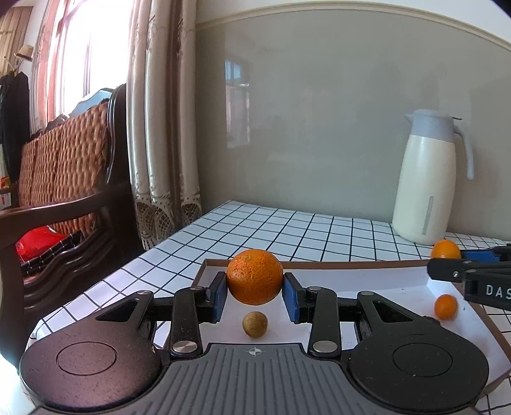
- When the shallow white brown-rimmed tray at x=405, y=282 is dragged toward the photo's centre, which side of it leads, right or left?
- left
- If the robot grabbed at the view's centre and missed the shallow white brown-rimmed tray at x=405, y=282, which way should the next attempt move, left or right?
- right
